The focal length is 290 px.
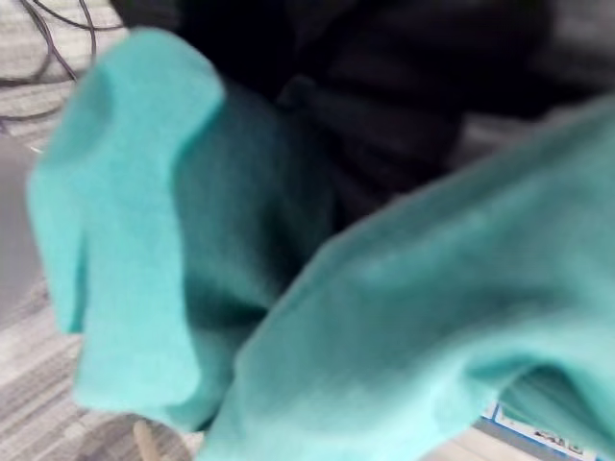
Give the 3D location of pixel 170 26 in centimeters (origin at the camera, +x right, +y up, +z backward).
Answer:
(-2.7, 3.9, -5.4)

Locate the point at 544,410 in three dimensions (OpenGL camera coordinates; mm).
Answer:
(38, -29, -49)

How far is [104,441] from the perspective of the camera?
550 mm

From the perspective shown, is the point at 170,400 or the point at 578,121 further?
the point at 170,400

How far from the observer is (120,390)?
0.063 m

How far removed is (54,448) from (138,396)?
0.682 m

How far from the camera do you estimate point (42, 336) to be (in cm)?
47.4

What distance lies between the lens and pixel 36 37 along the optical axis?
1.378 feet

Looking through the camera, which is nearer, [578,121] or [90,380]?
[578,121]

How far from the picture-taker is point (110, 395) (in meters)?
0.064

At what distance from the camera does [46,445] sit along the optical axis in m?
0.487

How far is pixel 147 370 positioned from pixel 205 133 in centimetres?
4.9

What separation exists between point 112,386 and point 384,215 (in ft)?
0.220

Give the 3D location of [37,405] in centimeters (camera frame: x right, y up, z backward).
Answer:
(-45.9, -27.7, -47.6)

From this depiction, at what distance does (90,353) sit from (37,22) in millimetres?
612

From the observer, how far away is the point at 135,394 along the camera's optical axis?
2.49 inches

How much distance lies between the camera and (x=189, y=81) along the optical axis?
0.046 metres

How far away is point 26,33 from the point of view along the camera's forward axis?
0.412m

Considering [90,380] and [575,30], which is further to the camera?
[90,380]

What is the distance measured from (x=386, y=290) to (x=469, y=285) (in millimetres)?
12

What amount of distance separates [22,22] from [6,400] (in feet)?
1.868
